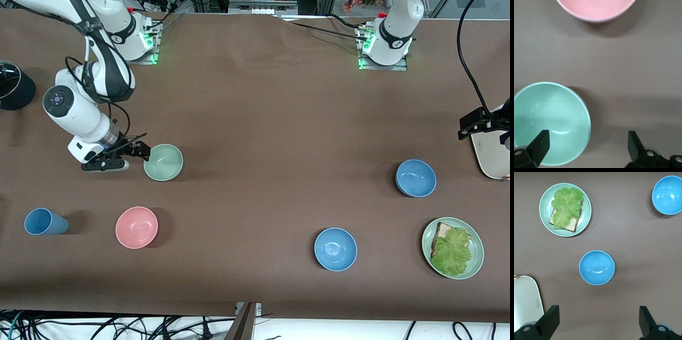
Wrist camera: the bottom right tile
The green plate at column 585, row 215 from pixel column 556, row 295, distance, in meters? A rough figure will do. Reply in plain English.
Between the green plate at column 585, row 215 and pixel column 556, row 295, the distance is 0.36 meters.
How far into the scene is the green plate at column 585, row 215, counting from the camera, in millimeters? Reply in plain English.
From where the picture was taken, the green plate at column 585, row 215 is about 542 millimeters away.
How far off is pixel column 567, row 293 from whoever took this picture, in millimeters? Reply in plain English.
The z-distance from the camera to pixel column 567, row 293 is 590 millimeters.
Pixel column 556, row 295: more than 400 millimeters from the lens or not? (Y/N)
Y
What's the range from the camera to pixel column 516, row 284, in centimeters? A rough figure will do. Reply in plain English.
The camera sees pixel column 516, row 284 at a depth of 50 centimeters.
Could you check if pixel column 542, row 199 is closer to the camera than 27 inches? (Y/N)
Y
